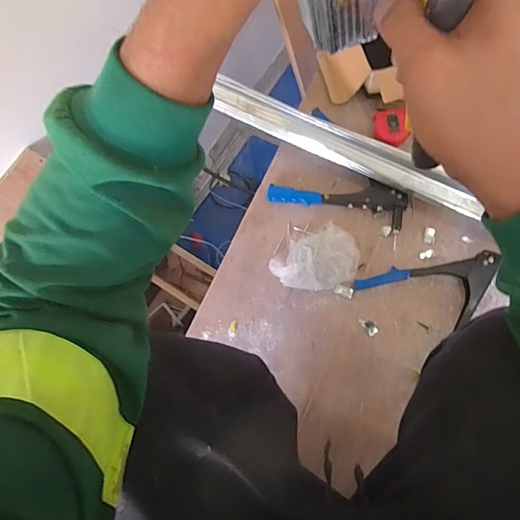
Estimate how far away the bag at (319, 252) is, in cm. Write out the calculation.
Edge pixels: (268, 261), (359, 261)
Actual size ≈ 15.4 cm
Apparent size = 359 - 268 = 91 px
Focal length ≈ 420 px
Depth = focal length × actual size / apparent size = 420 × 15.4 / 91 = 71.1 cm
